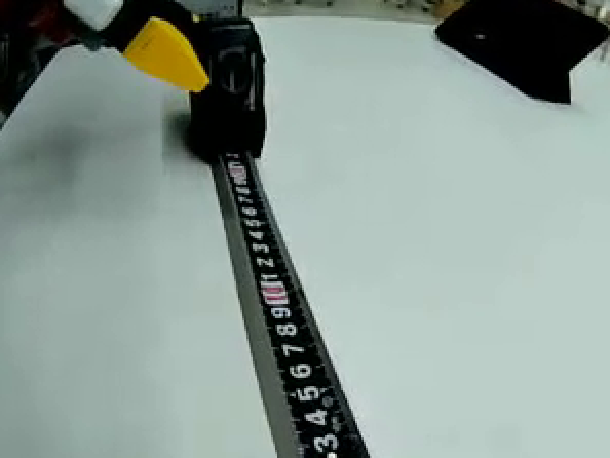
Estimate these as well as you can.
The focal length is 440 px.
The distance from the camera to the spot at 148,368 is 161 mm.
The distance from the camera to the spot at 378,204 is 252 mm.
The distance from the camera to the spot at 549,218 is 261 mm.
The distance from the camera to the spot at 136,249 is 210 mm.
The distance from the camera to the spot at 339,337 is 180 mm.
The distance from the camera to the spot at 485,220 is 250 mm.
